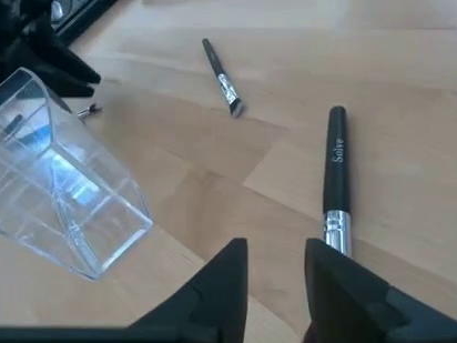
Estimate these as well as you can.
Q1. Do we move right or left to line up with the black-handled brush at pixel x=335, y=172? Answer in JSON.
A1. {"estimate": "right"}

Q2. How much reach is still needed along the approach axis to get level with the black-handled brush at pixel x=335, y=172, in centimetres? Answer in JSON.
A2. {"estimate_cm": 7.4}

